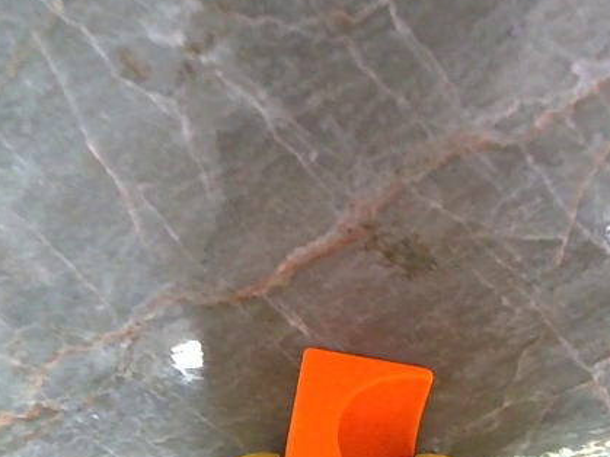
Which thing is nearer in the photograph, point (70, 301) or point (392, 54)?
point (392, 54)

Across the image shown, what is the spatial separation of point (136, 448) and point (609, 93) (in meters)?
0.088

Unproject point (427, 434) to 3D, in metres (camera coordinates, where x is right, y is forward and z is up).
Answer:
(0.019, 0.086, -0.032)

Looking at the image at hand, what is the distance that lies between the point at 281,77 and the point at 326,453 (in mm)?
45

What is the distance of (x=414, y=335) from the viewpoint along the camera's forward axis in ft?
0.260

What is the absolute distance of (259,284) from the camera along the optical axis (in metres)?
0.079

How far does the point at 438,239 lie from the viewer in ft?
0.239

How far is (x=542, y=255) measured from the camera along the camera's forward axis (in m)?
0.072

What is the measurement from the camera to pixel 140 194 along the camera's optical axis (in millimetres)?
76

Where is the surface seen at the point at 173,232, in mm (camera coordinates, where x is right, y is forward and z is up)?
(-17, 78, -1)

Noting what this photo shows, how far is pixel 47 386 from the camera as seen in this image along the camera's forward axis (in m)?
0.093

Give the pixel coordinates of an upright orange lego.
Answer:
(348, 444)

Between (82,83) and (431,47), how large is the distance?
0.136ft

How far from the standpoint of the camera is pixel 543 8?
0.060m

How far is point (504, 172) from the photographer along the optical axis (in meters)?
0.068

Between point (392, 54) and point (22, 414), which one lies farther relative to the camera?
point (22, 414)

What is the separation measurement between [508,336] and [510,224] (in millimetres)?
17
